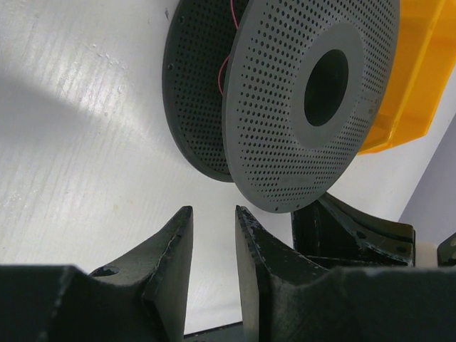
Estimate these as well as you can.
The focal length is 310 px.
Only counting the approach direction, the dark grey perforated spool @ (x=291, y=142) is forward of the fingertip plane by seven centimetres.
Centering the tool tip on the dark grey perforated spool @ (x=291, y=142) calls for a sideways translation of five centimetres right.
